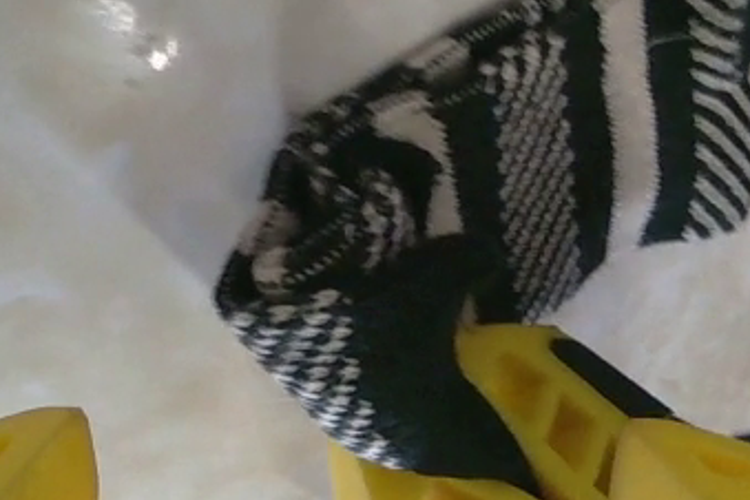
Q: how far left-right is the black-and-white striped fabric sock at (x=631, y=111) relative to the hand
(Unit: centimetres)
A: 5.5 centimetres right
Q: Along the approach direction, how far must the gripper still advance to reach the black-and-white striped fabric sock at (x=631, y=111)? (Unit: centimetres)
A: 8.9 centimetres
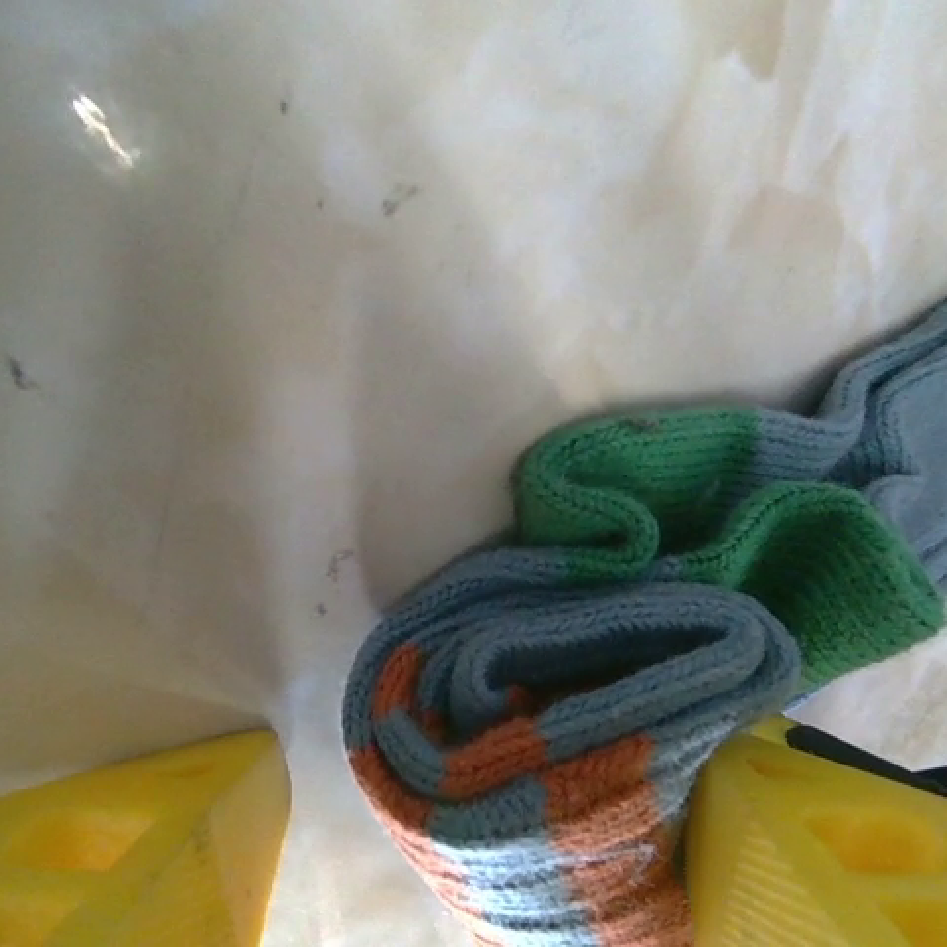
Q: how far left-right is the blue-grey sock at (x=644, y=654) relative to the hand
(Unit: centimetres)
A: 1.8 centimetres right
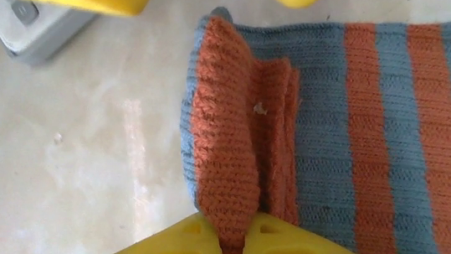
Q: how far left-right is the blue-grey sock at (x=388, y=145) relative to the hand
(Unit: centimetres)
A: 5.0 centimetres right
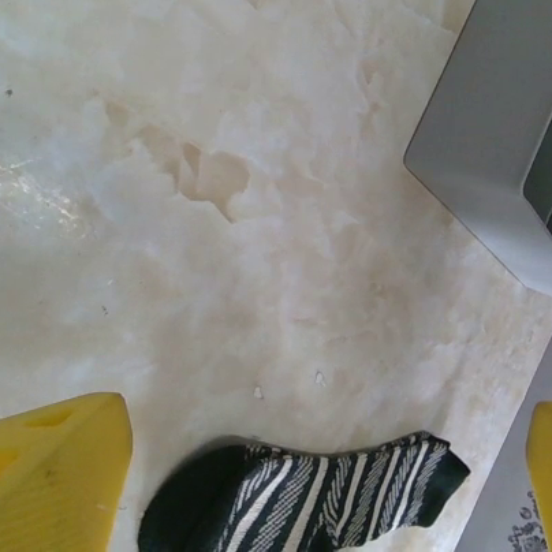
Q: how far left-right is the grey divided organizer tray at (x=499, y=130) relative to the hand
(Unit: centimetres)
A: 9.7 centimetres right
